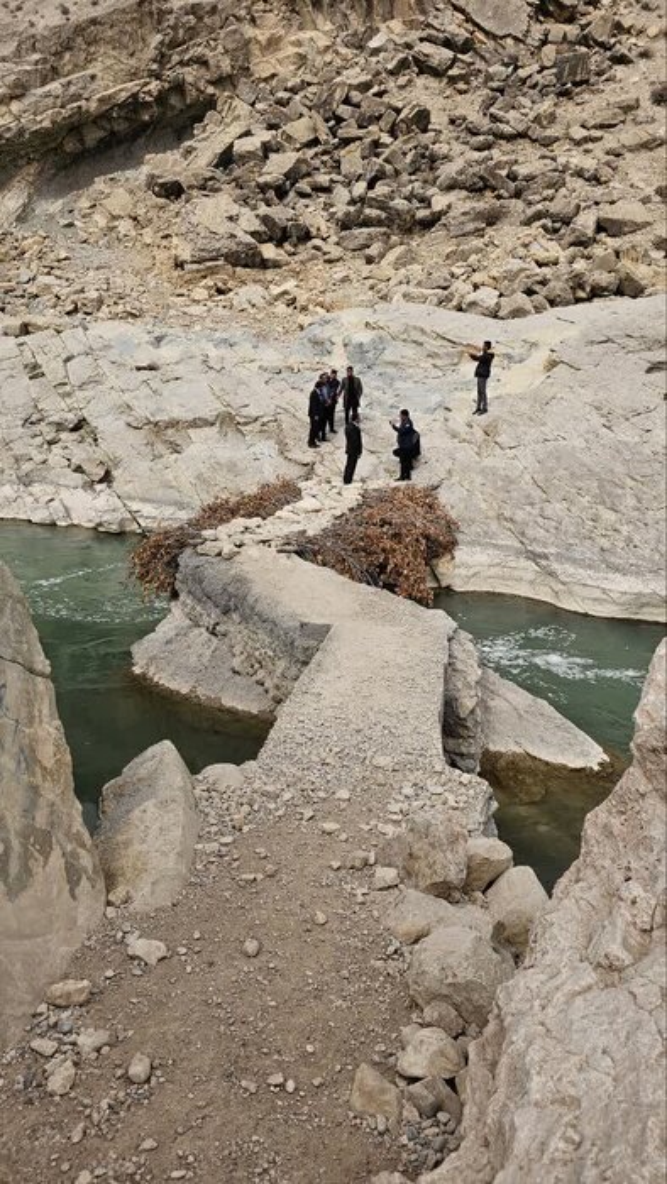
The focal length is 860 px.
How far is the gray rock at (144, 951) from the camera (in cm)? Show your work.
Endpoints: (126, 946), (167, 956)
Actual span ≈ 30.0 cm
Apparent span = √((167 - 126)² + (956 - 946)²) = 42 px
Distance = focal length · actual span / apparent span = 860 · 30.0 / 42 = 614.3 cm
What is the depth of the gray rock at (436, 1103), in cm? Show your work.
Endpoints: (405, 1098), (458, 1098)
Actual span ≈ 30.3 cm
Apparent span = 458 - 405 = 53 px
Distance = focal length · actual span / apparent span = 860 · 30.3 / 53 = 491.7 cm
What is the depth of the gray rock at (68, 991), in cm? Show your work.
Endpoints: (46, 994), (92, 992)
Actual span ≈ 31.0 cm
Apparent span = √((92 - 46)² + (994 - 992)²) = 46 px
Distance = focal length · actual span / apparent span = 860 · 31.0 / 46 = 579.6 cm
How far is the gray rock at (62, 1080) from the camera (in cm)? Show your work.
Endpoints: (71, 1059), (52, 1096)
Actual span ≈ 25.0 cm
Apparent span = √((71 - 52)² + (1096 - 1059)²) = 42 px
Distance = focal length · actual span / apparent span = 860 · 25.0 / 42 = 511.9 cm
